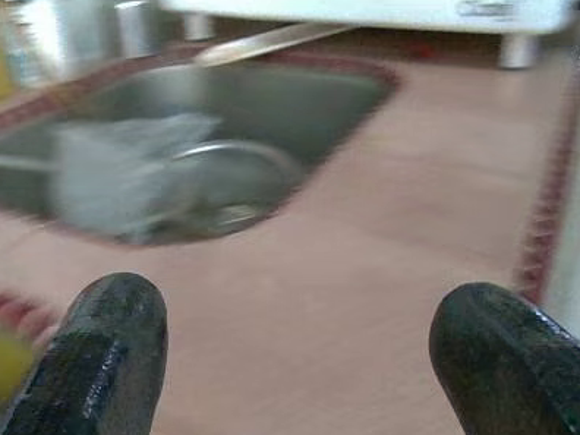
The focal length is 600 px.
what is distance of the spot at <267, 372> to the camera
No need to be exact.
10 inches
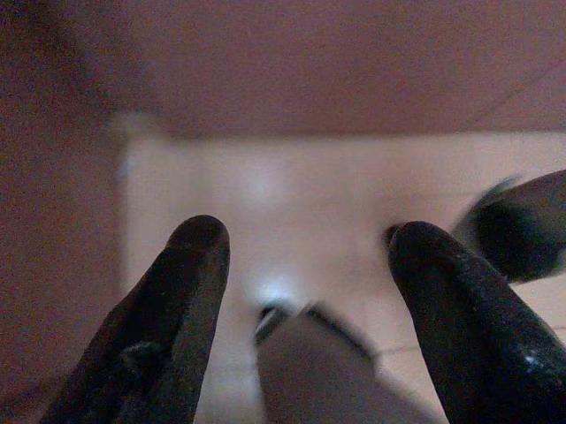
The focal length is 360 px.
what is distance of the spot at <300, 241> to the camera
No need to be exact.
27 inches
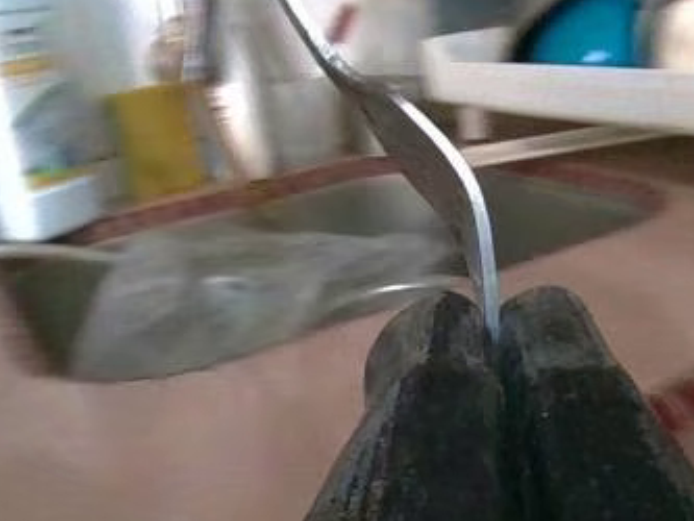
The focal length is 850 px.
what is distance of the spot at <572, 315> to the camera
No need to be exact.
4 inches
